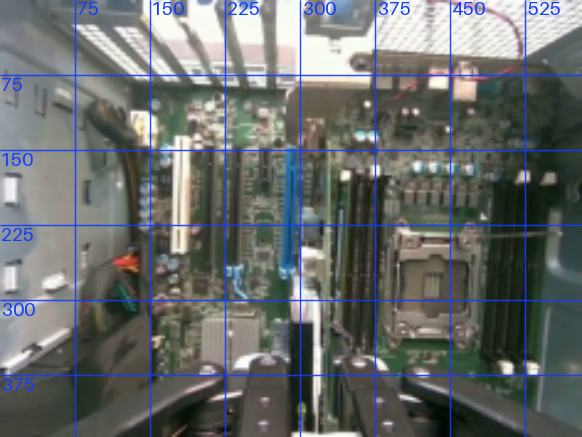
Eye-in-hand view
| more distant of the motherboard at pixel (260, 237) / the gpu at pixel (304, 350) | The motherboard |
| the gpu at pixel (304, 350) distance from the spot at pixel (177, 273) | 17.9 cm |
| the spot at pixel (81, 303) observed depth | 20.9 cm |
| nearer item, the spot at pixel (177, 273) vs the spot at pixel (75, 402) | The spot at pixel (75, 402) |
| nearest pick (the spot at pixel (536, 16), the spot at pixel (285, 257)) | The spot at pixel (536, 16) |
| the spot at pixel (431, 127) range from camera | 27.6 cm |
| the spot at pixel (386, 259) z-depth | 27.9 cm |
